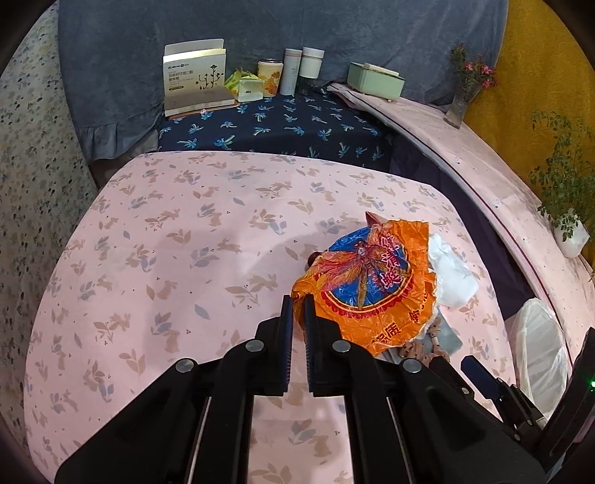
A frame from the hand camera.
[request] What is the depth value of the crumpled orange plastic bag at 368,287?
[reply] The crumpled orange plastic bag at 368,287 is at a depth of 14.9 centimetres.
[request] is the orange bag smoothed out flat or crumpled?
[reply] crumpled
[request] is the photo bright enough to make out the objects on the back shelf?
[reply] yes, it's well lit
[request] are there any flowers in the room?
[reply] yes, pinkish red ones in a vase
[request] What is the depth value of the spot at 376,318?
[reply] From the lens, the spot at 376,318 is about 14.5 centimetres away.
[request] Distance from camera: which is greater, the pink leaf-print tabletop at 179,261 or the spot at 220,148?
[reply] Comparing the spot at 220,148 and the pink leaf-print tabletop at 179,261, the more distant object is the spot at 220,148.
